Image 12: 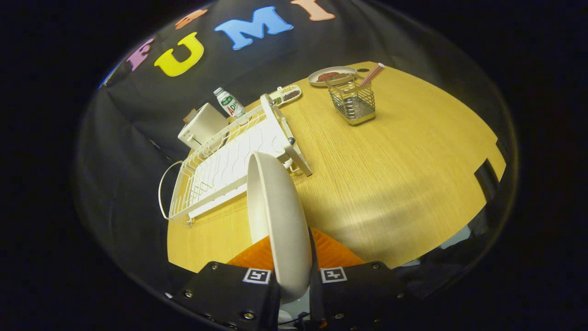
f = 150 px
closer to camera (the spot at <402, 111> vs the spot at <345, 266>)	spot at <345, 266>
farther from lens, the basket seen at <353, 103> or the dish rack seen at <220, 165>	dish rack
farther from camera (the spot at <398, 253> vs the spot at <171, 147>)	spot at <171, 147>
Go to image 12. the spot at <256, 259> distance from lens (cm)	8.6
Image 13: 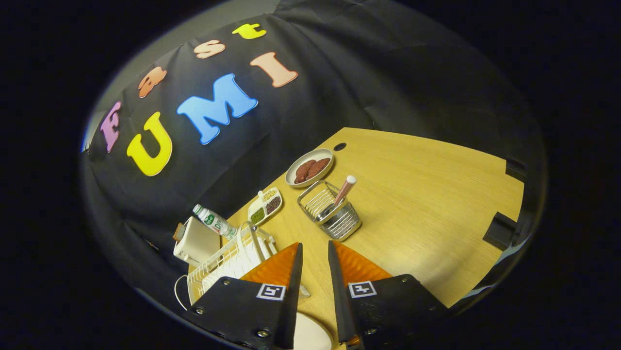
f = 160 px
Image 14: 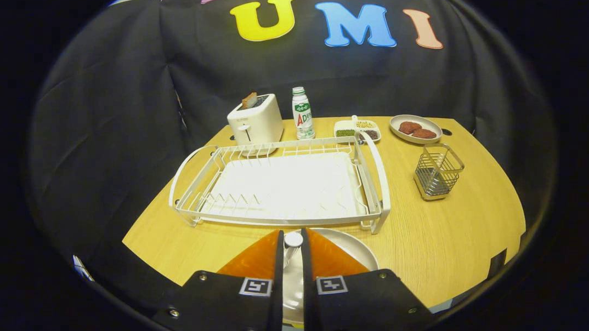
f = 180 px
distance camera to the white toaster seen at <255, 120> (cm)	47.2
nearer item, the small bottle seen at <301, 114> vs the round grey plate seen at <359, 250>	round grey plate
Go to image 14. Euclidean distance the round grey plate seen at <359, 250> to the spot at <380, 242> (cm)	4.3
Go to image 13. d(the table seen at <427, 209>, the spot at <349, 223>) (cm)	14.2
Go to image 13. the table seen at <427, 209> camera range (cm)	21.7
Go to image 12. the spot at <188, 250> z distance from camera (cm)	28.1
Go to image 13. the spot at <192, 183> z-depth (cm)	61.7
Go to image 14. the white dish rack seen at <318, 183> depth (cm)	39.3
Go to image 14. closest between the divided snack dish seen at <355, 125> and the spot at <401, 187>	spot at <401, 187>
